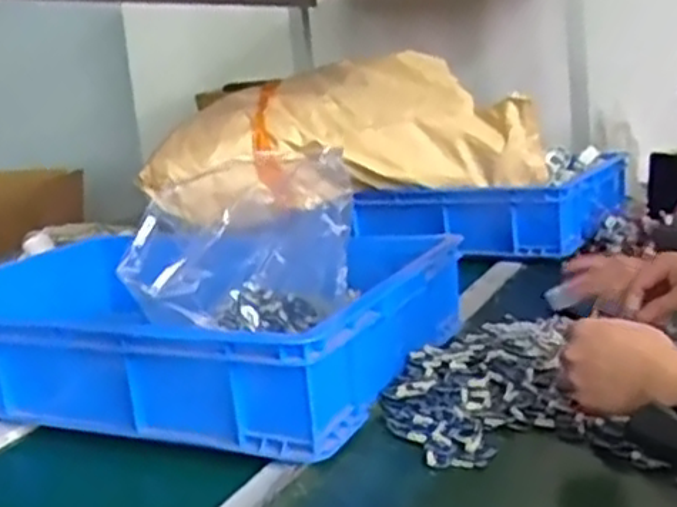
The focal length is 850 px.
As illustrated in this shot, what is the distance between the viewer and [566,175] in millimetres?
1603

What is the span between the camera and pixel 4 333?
0.87 meters

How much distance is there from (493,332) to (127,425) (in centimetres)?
44.5

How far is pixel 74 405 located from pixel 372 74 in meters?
0.83

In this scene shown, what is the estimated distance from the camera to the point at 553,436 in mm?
789

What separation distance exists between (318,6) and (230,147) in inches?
37.75

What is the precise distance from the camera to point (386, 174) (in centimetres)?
144.7

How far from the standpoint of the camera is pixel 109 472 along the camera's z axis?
86.2 centimetres

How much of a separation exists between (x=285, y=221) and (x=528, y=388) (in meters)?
0.29

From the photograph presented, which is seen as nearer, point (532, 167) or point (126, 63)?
point (532, 167)

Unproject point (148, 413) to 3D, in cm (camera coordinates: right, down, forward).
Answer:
(-18.2, 15.4, 80.7)

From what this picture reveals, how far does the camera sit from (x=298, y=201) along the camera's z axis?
84.3cm

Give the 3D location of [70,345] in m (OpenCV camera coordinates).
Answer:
(-0.263, 0.090, 0.824)

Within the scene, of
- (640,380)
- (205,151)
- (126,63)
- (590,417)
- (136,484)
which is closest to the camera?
(640,380)

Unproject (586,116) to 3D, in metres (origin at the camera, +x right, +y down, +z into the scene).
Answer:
(0.642, -0.357, 2.220)

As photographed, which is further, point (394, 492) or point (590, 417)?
point (590, 417)

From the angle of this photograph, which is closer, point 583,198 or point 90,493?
point 90,493

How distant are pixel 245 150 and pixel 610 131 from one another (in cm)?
112.3

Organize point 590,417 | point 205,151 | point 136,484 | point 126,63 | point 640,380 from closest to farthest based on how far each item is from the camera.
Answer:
1. point 640,380
2. point 590,417
3. point 136,484
4. point 205,151
5. point 126,63

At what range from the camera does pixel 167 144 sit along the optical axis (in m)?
1.40

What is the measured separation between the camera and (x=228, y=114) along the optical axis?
1.47m

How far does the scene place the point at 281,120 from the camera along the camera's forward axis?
1407mm

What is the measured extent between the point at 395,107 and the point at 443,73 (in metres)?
0.14
